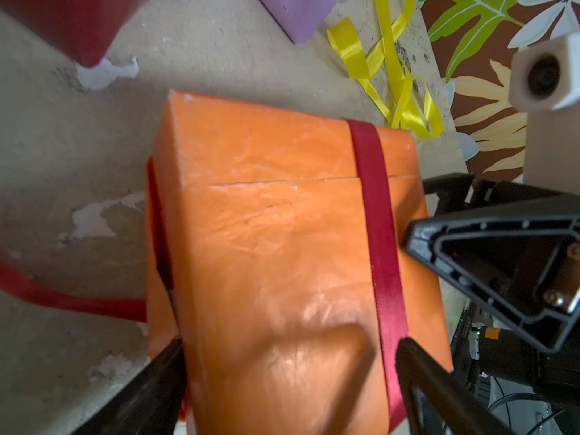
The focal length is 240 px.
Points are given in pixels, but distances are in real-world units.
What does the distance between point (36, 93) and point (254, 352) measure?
0.461 feet

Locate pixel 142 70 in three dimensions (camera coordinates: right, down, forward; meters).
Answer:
(-0.083, -0.078, 0.139)

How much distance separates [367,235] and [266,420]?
0.074 metres

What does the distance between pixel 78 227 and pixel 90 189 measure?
17 millimetres

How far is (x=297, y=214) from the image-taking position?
0.093 meters

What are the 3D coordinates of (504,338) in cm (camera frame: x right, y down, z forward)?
(29.7, 15.7, 32.8)

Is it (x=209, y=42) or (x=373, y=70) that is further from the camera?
(x=373, y=70)

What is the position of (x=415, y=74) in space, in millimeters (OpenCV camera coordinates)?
(205, -217, 387)

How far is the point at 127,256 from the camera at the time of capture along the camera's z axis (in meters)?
0.124

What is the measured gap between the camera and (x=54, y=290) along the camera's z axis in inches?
4.20

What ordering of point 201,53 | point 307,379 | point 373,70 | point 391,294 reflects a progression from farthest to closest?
point 373,70, point 201,53, point 391,294, point 307,379

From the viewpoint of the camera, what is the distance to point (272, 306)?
0.084 m

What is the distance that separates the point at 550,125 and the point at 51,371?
10.49 inches

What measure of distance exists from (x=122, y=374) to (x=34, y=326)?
0.040m

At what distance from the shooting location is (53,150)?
0.112 meters

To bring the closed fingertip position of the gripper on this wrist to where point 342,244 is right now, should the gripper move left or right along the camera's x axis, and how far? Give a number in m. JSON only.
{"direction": "right", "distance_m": 0.019}

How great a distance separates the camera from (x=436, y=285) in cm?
13.2

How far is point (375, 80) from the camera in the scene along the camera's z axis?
0.990ft

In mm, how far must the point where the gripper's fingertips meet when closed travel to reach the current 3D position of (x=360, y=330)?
27

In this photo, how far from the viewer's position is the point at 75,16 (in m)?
0.098

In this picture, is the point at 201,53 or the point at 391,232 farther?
the point at 201,53

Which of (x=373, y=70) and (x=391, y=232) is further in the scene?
(x=373, y=70)

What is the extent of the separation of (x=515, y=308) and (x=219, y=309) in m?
0.130

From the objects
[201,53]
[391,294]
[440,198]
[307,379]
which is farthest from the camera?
[440,198]

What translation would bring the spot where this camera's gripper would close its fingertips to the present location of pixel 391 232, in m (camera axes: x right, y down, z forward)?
(0.046, -0.043, 0.021)

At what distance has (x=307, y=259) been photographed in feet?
0.305

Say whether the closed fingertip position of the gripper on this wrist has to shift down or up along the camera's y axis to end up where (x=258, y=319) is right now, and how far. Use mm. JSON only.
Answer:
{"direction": "up", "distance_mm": 18}
